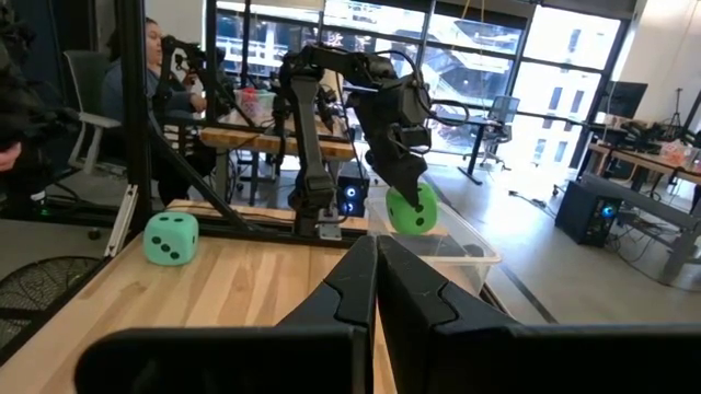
Does a 3.8 cm opening suffice to grasp the teal die at (171, 234) across its width? Answer yes or no. Answer: no
how far is it the teal die at (171, 234) to the green die at (412, 220)
Measure in centimeters. Round it. Answer: approx. 45 cm
the depth at the green die at (412, 220)? Measure in centimeters. Round it. Answer: approx. 66 cm
